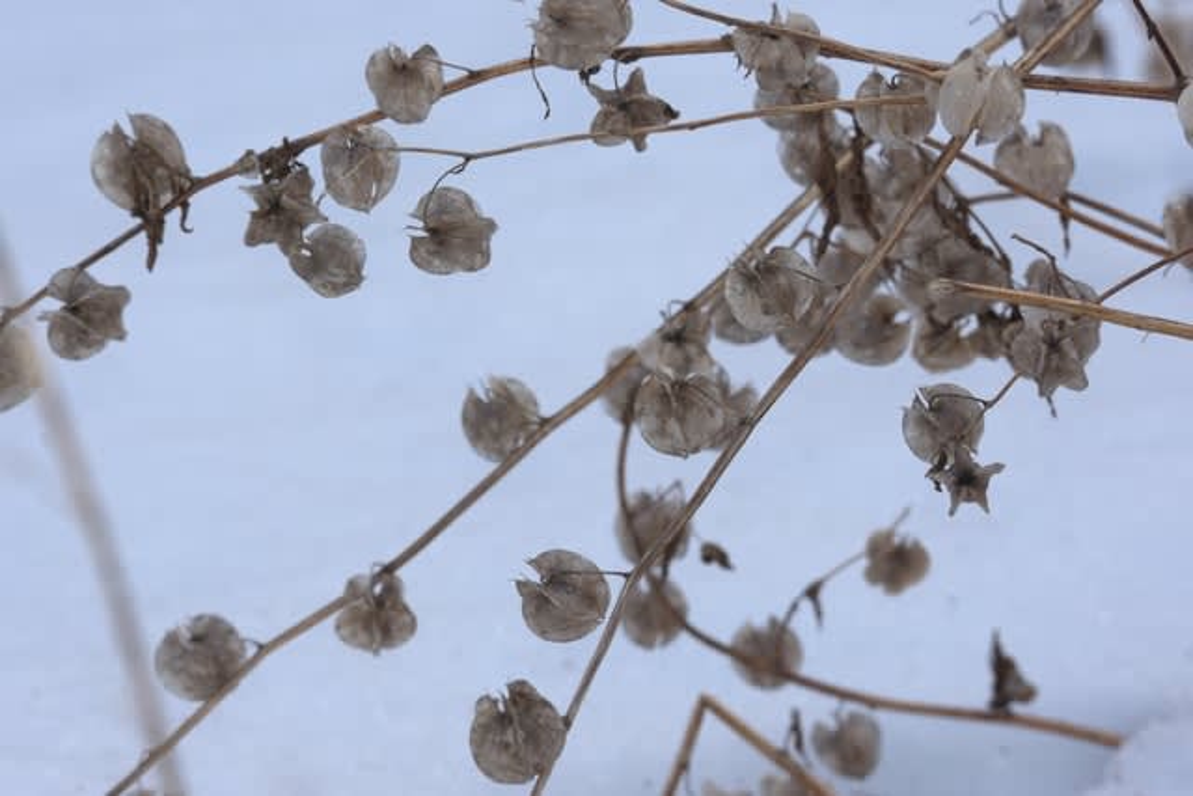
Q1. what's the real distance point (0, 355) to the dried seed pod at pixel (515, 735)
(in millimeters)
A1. 149

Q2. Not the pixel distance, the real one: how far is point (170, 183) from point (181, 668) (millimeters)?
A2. 122

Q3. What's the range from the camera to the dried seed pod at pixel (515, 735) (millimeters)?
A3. 600

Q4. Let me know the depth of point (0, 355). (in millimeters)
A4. 634

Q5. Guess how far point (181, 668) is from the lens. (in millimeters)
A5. 680

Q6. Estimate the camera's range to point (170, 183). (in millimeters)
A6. 641

